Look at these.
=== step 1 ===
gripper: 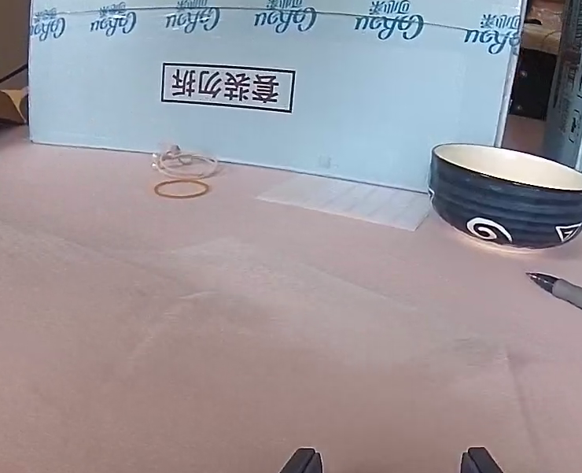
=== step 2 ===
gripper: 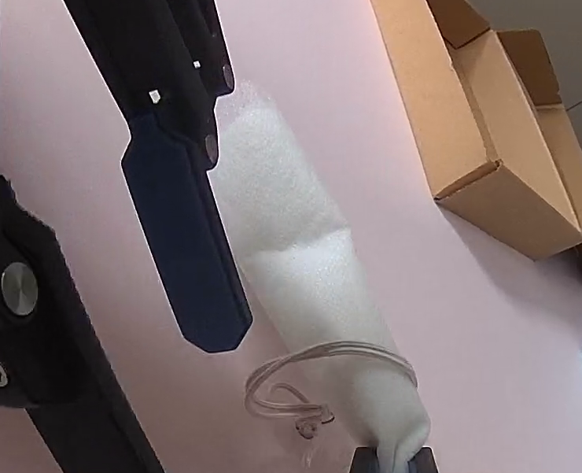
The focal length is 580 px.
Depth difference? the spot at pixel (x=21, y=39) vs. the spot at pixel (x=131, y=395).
0.034 m
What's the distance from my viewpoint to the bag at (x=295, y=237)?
0.172 m
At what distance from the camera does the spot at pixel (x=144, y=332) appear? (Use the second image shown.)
0.183 m
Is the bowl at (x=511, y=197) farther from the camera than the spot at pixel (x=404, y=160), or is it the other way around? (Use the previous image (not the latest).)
the spot at pixel (x=404, y=160)
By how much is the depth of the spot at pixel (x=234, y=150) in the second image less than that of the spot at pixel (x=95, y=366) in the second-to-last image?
0.046 m
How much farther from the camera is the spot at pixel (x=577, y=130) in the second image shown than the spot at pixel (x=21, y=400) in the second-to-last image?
1.971 m
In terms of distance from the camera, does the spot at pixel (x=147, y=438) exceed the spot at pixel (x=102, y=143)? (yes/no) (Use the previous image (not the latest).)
no
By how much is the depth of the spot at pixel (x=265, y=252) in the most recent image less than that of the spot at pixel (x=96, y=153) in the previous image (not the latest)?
0.386 m
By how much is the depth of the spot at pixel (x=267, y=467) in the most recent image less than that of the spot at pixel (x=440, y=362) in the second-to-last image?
0.046 m
